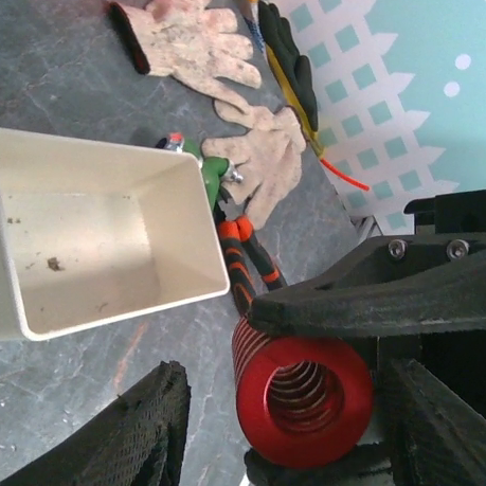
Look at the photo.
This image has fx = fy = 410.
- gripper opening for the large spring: 3.0 cm
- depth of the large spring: 9.9 cm
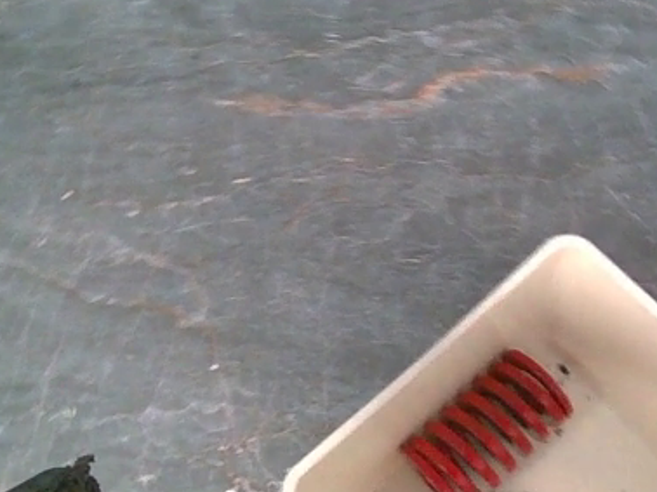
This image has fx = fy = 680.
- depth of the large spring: 21.2 cm
